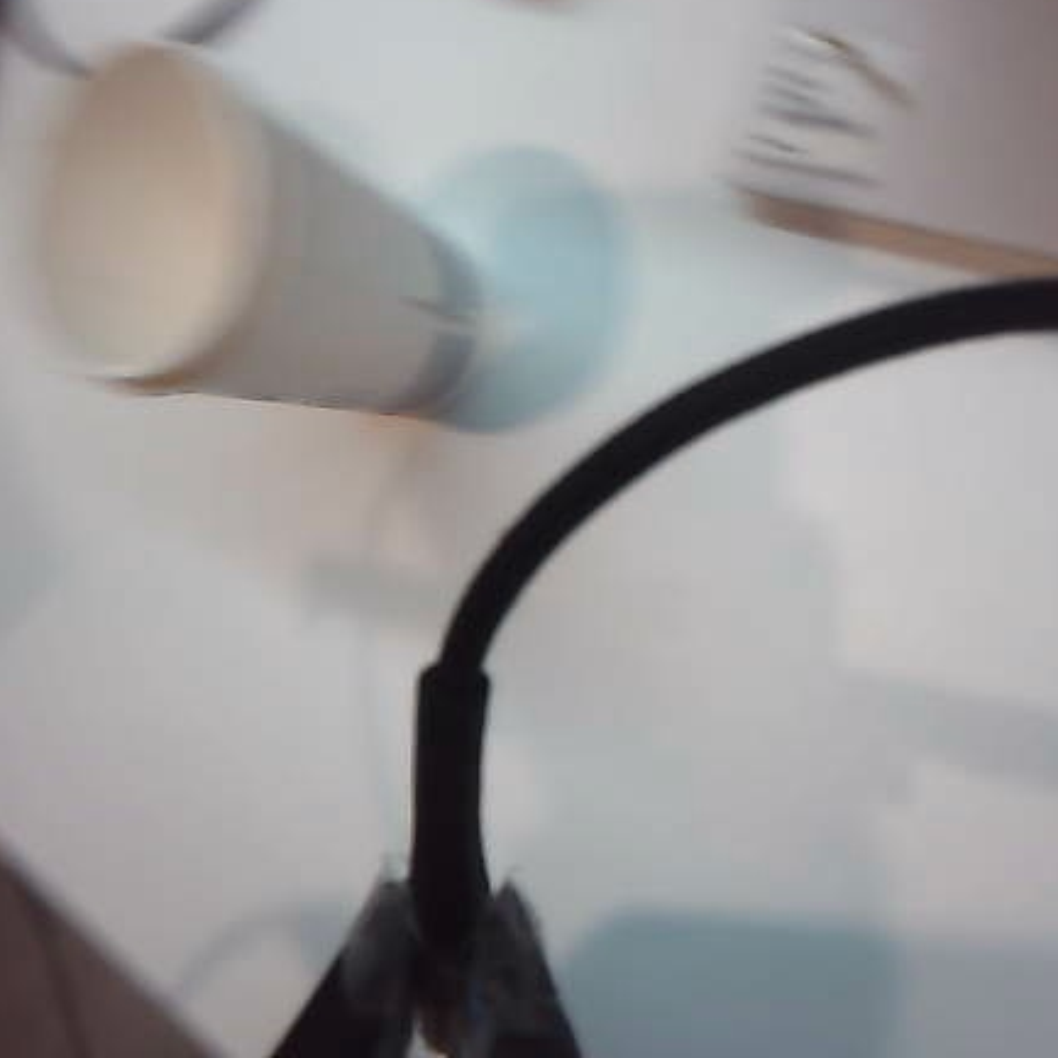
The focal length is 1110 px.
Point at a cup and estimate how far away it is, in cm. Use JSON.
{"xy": [326, 313], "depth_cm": 22.0}
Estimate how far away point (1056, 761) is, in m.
0.210
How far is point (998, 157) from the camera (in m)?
0.215
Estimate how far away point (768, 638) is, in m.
0.240
